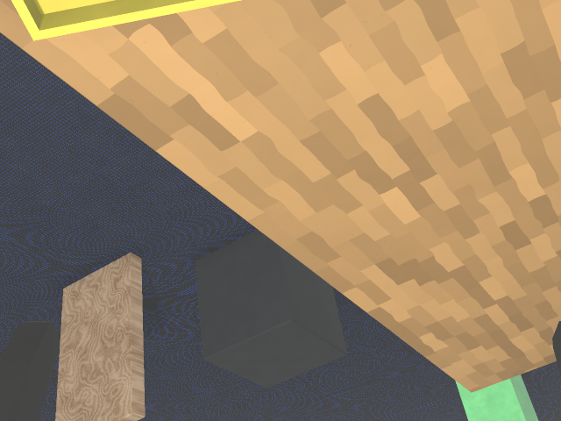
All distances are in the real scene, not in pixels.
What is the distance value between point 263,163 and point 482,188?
0.260 m

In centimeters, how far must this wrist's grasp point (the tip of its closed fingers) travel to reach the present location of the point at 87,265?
199.8

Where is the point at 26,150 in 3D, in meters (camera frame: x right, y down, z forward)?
(-0.610, -0.145, 1.617)

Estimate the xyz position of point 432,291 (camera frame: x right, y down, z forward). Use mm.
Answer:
(211, 113, 905)

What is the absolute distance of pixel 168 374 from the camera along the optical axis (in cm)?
269.6

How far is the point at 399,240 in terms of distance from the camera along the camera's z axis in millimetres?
791

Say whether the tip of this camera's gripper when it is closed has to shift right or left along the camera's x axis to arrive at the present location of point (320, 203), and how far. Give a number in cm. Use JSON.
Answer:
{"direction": "right", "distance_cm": 3.8}

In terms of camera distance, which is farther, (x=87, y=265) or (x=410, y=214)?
(x=87, y=265)

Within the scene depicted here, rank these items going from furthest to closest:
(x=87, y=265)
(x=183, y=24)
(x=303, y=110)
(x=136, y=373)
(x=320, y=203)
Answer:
(x=87, y=265)
(x=136, y=373)
(x=320, y=203)
(x=303, y=110)
(x=183, y=24)

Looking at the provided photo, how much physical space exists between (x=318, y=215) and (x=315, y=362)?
1367 millimetres

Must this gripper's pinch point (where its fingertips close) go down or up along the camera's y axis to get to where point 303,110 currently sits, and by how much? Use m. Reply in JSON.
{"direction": "up", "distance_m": 0.112}

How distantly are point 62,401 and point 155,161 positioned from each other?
2.386 ft

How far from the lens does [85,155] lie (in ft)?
5.441

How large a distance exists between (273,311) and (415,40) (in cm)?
134.4

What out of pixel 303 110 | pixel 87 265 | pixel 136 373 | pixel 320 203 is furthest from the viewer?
pixel 87 265

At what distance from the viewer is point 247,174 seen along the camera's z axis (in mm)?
656

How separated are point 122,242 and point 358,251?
1292 mm

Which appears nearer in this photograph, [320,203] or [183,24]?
[183,24]

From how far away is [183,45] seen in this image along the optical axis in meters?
0.523

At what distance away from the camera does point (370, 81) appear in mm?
580

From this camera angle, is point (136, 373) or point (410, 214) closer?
point (410, 214)

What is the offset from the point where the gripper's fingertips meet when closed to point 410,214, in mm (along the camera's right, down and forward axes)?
(145, -17, 631)

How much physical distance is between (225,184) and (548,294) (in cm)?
56.9

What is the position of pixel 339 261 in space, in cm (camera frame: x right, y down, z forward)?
(7.3, 6.3, 80.8)

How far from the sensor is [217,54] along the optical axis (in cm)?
53.5

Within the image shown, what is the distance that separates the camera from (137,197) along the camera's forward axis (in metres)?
1.811

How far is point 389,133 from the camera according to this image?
63.8cm
